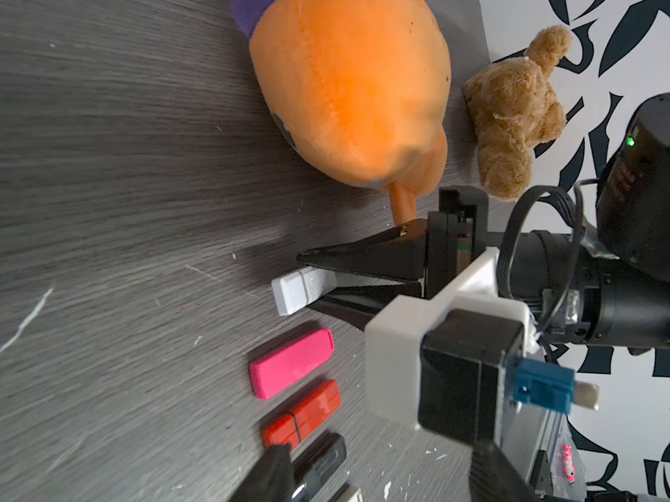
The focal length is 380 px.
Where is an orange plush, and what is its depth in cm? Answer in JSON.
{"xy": [351, 71], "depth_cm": 17.1}
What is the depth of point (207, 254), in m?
0.18
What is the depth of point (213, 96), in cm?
20.0
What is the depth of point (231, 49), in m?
0.21
